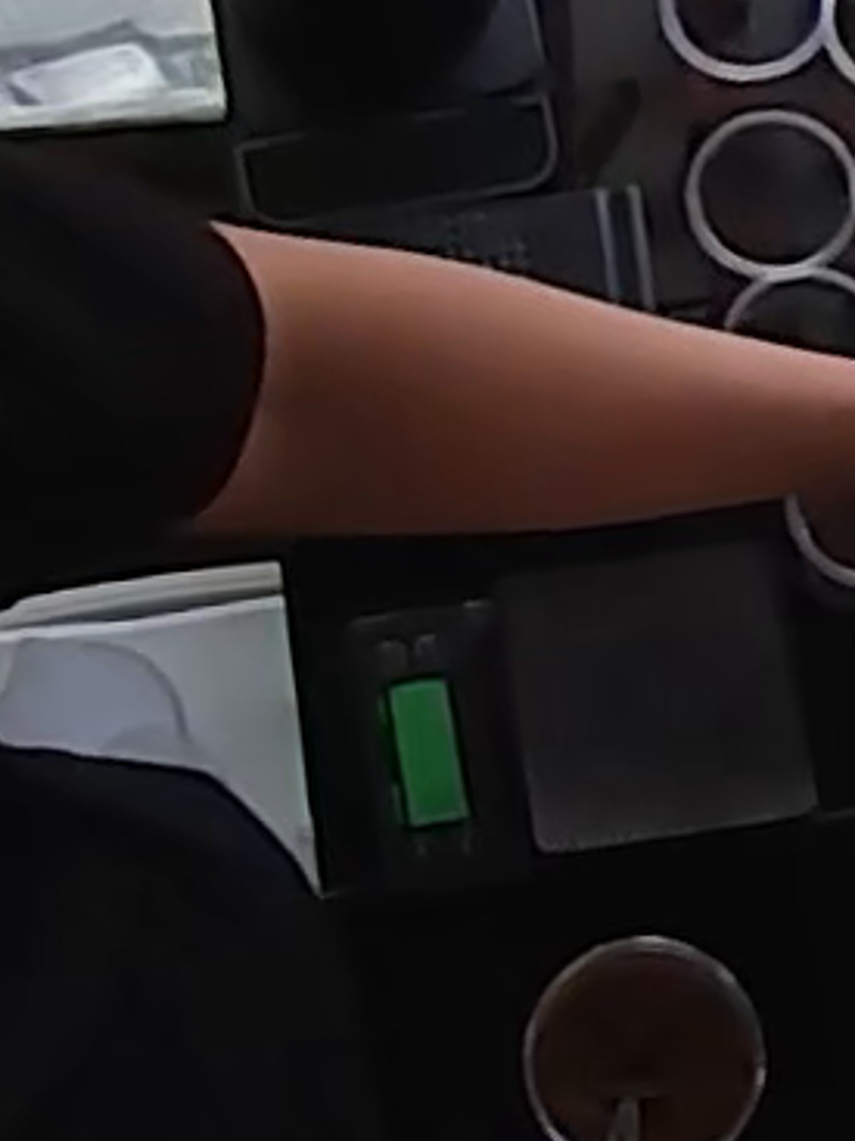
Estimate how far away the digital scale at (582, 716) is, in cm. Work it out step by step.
Endpoints: (365, 751), (796, 674)
True size ≈ 19.4 cm
Apparent size = √((796 - 365)² + (751 - 674)²) = 438 px
Focal length ≈ 1810 px
Depth = focal length × true size / apparent size = 1810 × 19.4 / 438 = 80.2 cm
